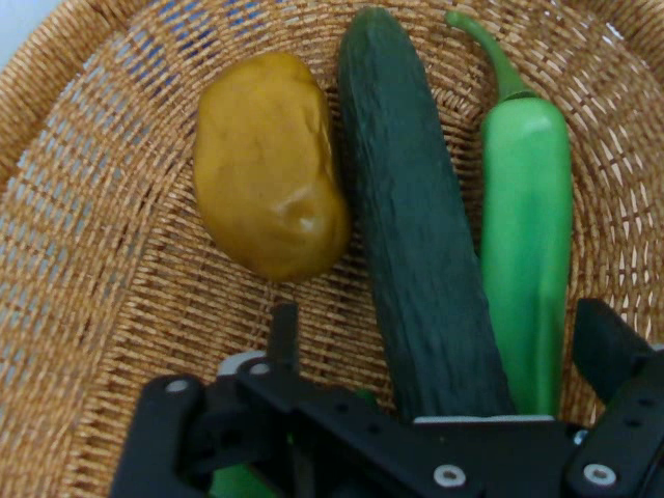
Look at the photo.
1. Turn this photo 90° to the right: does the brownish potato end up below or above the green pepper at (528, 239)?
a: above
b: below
a
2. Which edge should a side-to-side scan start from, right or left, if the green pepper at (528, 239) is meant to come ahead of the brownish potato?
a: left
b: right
b
